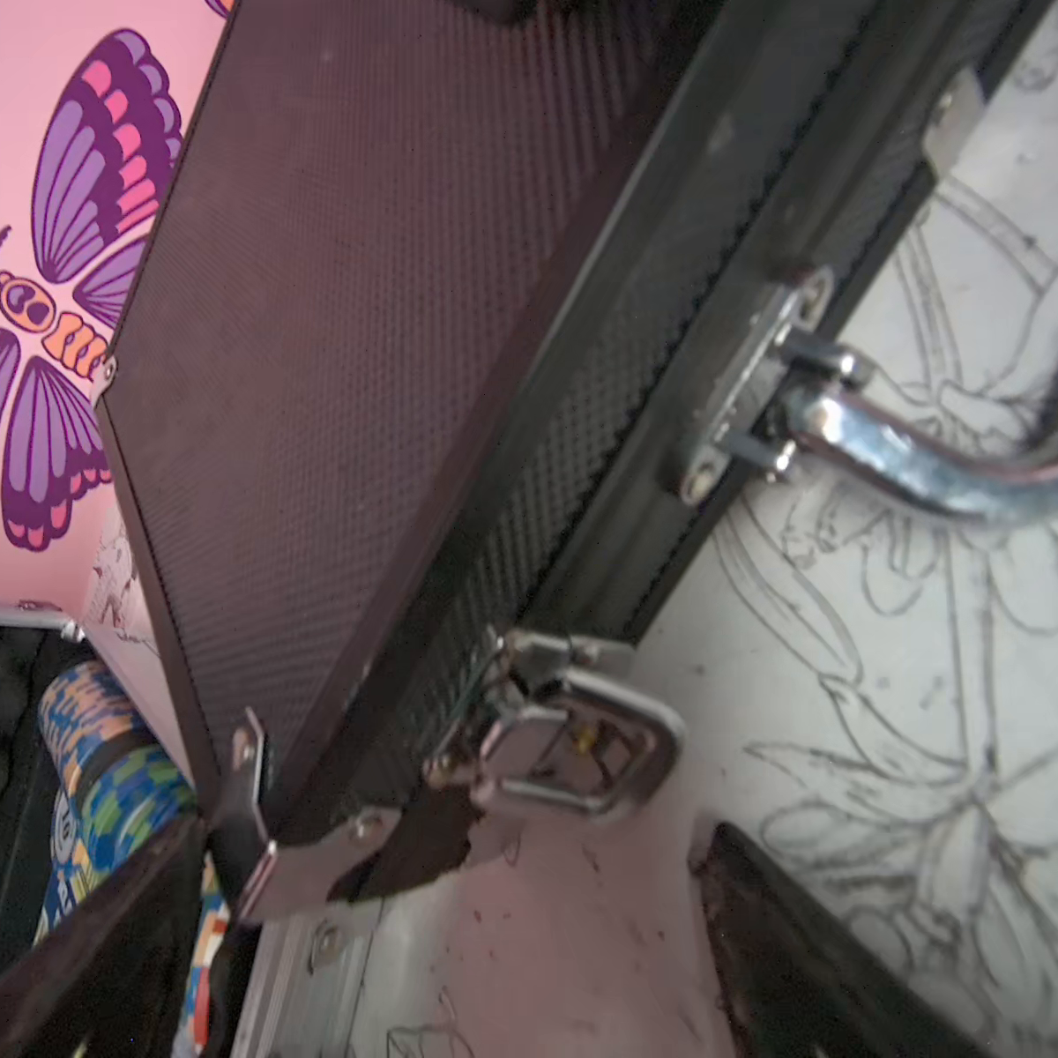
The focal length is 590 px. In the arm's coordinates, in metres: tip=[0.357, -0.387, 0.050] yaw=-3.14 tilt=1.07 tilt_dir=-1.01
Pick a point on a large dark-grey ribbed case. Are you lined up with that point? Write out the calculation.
Large dark-grey ribbed case: at (477, 222)
Where the gripper would land if it went straight down: (573, 836)
Gap right in the image ≈ 0.034 m, after correcting for the viewing angle (in raw pixels, the point is left of the landing spot)
Gap up in the image ≈ 0.077 m
Image right, in the arm's axes = (cos(yaw), sin(yaw)) = (cos(-3.14), sin(-3.14)) = (-1.000, -0.002)
Image up, in the arm's axes = (-sin(yaw), cos(yaw)) = (0.002, -1.000)
Move = gap right × image right + gap up × image up = 0.034 × (-1.000, -0.002) + 0.077 × (0.002, -1.000) = (-0.034, -0.077) m
Goal = tip + move = (0.357, -0.387) + (-0.034, -0.077) = (0.323, -0.464) m
Distance to move = √((-0.034)² + (-0.077)²) = 0.084 m
Lined up (within 0.02 m)? 0.084 ≥ 0.02, so no
